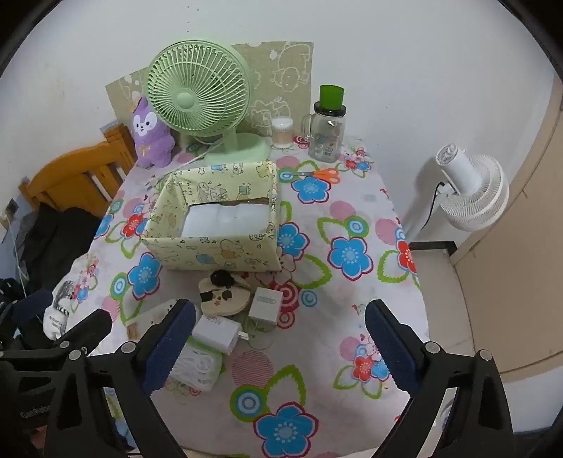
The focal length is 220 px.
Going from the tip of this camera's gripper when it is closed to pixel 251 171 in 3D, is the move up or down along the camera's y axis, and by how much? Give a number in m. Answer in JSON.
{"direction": "up", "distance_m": 0.155}

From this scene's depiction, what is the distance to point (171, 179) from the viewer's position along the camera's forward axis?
345 millimetres

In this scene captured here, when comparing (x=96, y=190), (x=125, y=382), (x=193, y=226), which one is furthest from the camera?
(x=96, y=190)

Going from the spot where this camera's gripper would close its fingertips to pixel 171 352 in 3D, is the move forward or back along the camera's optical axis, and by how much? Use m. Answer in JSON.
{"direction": "back", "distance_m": 0.048}

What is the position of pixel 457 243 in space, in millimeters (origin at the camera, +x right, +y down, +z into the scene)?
(1189, 17, 1090)

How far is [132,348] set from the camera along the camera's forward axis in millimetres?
65

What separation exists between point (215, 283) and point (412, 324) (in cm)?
32.0

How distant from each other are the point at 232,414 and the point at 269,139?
0.63 meters

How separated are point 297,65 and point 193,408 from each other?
722mm

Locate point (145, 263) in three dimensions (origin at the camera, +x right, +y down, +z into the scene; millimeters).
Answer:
(-259, 44, 357)

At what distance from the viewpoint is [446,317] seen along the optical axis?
37.03 inches

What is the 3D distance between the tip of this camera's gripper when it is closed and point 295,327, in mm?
188

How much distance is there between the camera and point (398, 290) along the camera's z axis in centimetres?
31.6

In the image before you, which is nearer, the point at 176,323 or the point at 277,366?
the point at 176,323

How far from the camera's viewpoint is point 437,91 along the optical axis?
15.70 inches

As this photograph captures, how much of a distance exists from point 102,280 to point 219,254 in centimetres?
29.8

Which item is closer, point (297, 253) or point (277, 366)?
point (277, 366)

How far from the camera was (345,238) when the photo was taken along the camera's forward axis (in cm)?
37.6

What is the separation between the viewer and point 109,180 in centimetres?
61.8

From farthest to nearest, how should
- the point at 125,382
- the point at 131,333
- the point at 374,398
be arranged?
the point at 131,333
the point at 374,398
the point at 125,382

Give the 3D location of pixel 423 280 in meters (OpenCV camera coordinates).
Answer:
(0.861, 0.240, 1.079)

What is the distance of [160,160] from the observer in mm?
506

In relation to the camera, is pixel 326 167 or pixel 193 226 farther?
pixel 326 167

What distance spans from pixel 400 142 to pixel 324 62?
359 mm

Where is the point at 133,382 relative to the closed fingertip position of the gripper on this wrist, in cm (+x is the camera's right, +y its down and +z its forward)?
(-5.1, 1.1, -8.1)

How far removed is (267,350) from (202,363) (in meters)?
0.09

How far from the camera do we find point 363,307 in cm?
30.5
